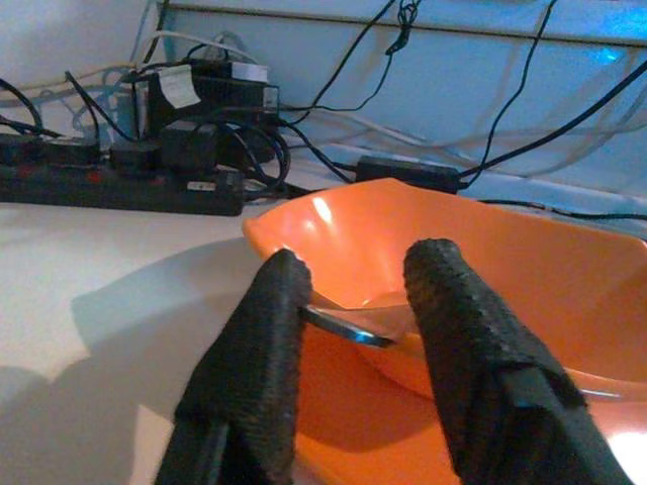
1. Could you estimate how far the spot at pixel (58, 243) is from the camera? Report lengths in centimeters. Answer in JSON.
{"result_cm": 28.9}
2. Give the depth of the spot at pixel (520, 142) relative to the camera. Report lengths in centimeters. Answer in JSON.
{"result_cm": 50.4}
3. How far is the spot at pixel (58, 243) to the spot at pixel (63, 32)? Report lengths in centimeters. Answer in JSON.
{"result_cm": 35.0}
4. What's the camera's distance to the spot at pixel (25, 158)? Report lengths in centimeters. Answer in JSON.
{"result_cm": 35.5}
